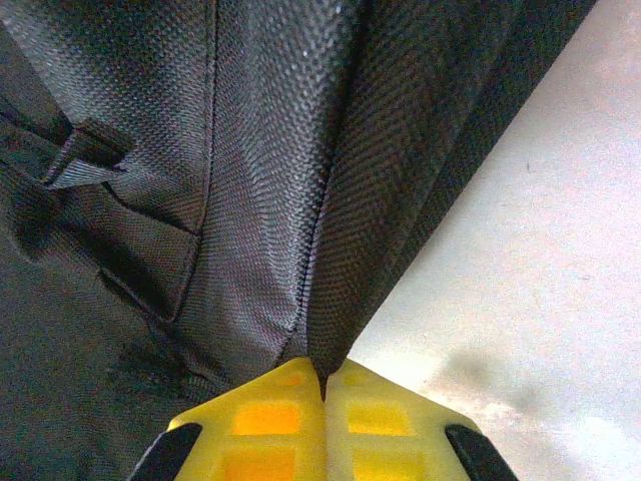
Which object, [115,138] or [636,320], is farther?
[115,138]

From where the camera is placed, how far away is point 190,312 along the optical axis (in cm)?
13.4

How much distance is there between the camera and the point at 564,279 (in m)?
0.079

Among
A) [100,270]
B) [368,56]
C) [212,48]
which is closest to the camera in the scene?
[368,56]

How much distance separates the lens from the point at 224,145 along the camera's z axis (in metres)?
0.103

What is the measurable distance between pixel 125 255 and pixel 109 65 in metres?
0.069

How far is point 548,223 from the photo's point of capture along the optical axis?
0.259 feet

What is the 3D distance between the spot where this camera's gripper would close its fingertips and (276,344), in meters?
0.018

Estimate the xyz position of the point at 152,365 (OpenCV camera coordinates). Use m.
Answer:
(-0.064, 0.049, 0.152)

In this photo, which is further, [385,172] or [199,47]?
[199,47]

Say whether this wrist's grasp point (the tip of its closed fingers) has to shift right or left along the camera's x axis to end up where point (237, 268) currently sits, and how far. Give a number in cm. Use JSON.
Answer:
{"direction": "left", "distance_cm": 2.4}

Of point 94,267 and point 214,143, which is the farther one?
point 94,267

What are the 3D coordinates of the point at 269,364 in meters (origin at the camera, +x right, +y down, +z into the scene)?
(-0.013, 0.035, 0.111)

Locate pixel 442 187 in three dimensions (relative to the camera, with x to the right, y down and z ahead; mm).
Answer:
(24, -10, 76)

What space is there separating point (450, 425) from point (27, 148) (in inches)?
6.11

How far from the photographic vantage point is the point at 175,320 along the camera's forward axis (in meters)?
0.140

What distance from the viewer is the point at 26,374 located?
18.6 centimetres

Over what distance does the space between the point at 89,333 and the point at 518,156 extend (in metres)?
0.174

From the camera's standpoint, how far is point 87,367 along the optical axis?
0.561 feet

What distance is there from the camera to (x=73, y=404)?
176 millimetres

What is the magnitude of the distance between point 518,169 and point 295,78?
4.9 cm

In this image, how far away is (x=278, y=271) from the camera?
0.320 ft

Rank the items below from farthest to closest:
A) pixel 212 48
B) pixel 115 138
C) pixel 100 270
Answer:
pixel 100 270 → pixel 115 138 → pixel 212 48

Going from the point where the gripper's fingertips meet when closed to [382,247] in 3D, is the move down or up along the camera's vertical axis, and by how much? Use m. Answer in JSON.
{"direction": "up", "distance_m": 0.033}

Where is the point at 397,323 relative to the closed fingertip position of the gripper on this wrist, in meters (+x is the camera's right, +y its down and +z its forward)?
(0.019, -0.012, 0.010)

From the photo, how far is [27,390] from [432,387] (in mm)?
191

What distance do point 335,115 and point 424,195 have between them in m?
0.022
